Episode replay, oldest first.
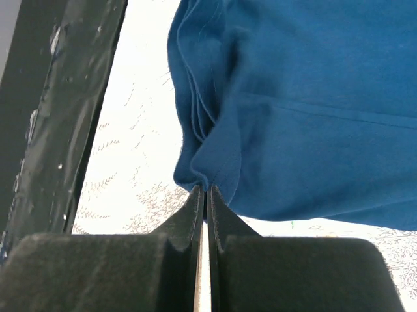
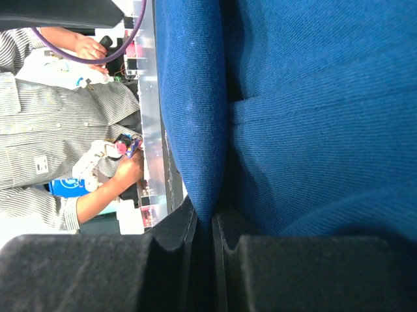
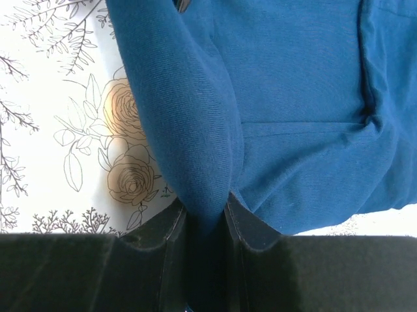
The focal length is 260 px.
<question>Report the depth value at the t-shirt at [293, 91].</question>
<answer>~18.7cm</answer>
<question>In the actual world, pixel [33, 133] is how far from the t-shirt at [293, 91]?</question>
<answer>~16.6cm</answer>
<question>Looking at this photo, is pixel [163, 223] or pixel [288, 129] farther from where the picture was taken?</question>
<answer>Pixel [288, 129]</answer>
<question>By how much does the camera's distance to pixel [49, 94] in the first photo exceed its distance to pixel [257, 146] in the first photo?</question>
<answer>~5.5cm</answer>
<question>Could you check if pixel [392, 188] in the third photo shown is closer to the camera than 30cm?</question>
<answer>Yes</answer>
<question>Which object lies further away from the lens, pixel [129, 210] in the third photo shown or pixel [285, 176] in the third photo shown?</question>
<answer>Pixel [285, 176] in the third photo shown</answer>
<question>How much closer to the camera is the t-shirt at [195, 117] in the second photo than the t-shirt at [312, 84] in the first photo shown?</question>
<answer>10.6cm</answer>
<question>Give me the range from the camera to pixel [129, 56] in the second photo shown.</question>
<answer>~73.6cm</answer>
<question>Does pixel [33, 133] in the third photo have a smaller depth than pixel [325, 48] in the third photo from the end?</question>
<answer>Yes</answer>
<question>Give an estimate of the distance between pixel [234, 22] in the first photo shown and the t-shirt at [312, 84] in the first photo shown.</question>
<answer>~8.3cm</answer>
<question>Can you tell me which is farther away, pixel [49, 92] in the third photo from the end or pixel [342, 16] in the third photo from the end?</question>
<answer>Pixel [49, 92] in the third photo from the end</answer>
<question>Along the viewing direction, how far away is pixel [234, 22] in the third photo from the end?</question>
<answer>~21.3cm</answer>
